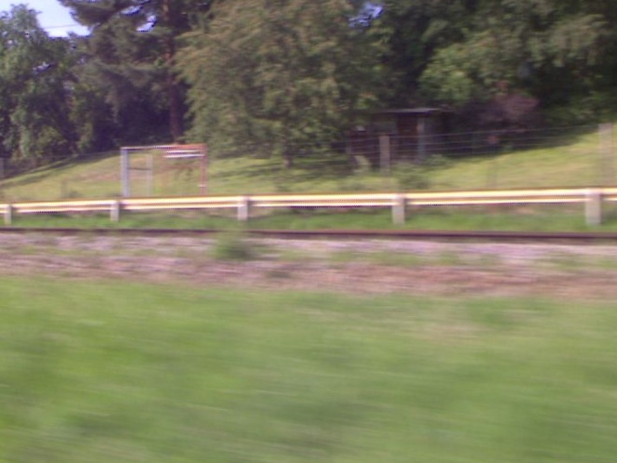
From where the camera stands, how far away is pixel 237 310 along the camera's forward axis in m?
8.83

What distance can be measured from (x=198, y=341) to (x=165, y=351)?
1.72 feet

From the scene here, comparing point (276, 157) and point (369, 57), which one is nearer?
point (369, 57)

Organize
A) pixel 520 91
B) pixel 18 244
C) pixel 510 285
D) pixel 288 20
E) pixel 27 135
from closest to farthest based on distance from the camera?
pixel 510 285 < pixel 18 244 < pixel 288 20 < pixel 520 91 < pixel 27 135

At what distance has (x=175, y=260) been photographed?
483 inches

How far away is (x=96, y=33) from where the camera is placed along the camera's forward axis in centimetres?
4592

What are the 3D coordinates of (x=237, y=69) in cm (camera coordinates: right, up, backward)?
(-280, 603, -3502)

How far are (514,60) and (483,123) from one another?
2821mm

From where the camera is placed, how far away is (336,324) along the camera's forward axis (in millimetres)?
8142

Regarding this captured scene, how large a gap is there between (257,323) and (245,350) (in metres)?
1.54

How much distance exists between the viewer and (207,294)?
9453 millimetres

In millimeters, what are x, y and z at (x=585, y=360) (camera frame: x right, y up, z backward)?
(1586, -719, -5609)

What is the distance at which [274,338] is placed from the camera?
639cm

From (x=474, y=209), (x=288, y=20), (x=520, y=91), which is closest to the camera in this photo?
(x=474, y=209)

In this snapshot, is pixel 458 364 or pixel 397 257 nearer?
pixel 458 364

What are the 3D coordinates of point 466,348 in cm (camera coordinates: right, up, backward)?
(109, -79, -670)

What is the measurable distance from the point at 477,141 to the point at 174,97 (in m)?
18.9

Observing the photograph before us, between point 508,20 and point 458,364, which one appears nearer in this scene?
point 458,364

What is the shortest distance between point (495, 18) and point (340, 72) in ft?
22.0

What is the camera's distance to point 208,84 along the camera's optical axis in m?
38.0

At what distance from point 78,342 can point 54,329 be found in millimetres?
473

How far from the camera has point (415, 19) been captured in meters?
38.4

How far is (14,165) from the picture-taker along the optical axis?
55953 millimetres
